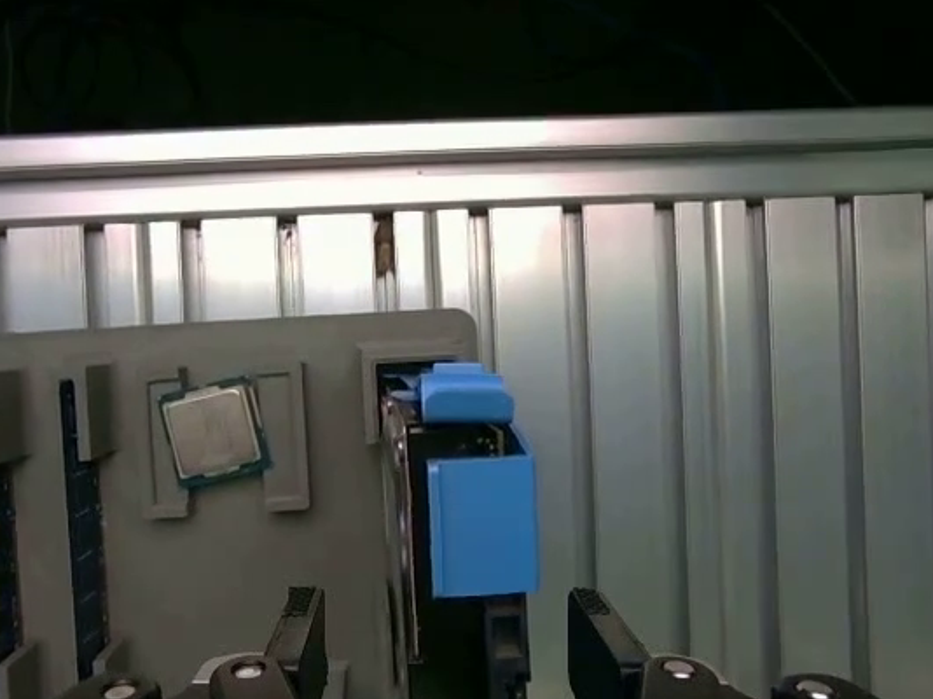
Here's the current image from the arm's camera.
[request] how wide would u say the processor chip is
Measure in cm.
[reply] It's about 3.5 cm across.
